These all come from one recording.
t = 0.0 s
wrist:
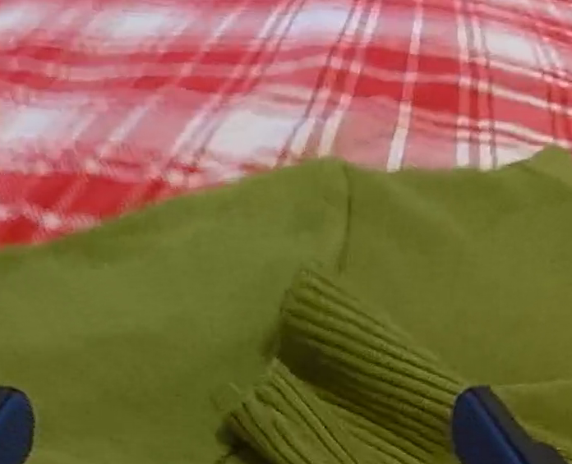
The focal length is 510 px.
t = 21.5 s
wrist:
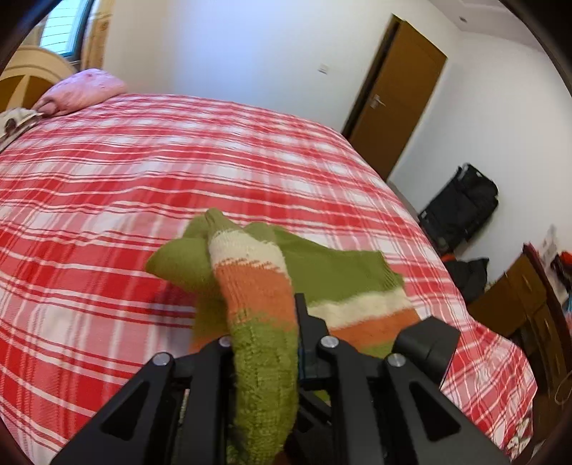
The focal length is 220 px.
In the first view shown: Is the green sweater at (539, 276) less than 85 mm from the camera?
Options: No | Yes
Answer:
No
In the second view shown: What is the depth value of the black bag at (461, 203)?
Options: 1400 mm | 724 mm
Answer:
1400 mm
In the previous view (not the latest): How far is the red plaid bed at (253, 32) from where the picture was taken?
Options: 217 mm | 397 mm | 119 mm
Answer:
397 mm
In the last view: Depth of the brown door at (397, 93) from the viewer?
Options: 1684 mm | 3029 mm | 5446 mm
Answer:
1684 mm
